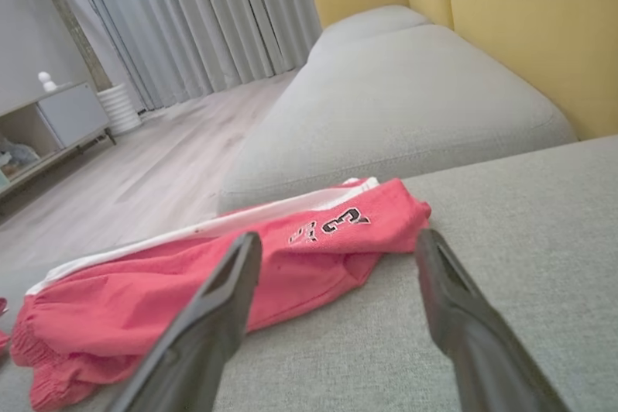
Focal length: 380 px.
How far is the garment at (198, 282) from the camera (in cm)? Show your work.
True size ≈ 29.2 cm
Edge pixels: (11, 356), (413, 199)
Size in pixels = √((413 − 11)² + (356 − 199)²) = 432 px
Distance from the camera = focal length × true size ÷ size in pixels = 380 × 29.2 ÷ 432 = 25.7 cm
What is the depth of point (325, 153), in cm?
57.9
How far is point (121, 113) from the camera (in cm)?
305.0
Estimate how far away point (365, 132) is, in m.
0.59
